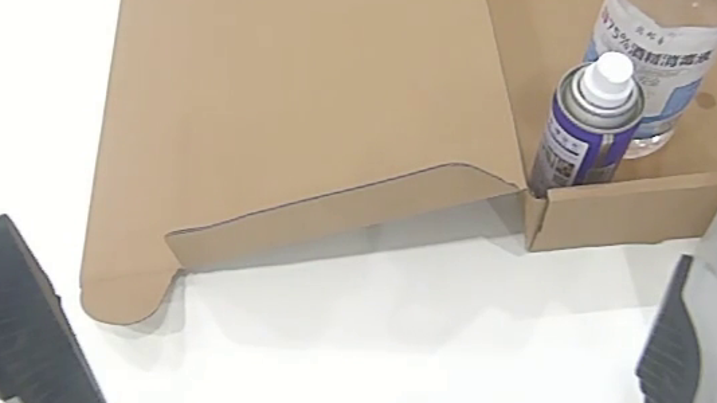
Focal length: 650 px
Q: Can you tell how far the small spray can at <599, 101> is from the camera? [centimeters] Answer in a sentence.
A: The small spray can at <599, 101> is at a depth of 30.3 cm.
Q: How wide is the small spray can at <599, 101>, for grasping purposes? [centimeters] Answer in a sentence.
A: The physical width of the small spray can at <599, 101> comes out to 4.0 cm.
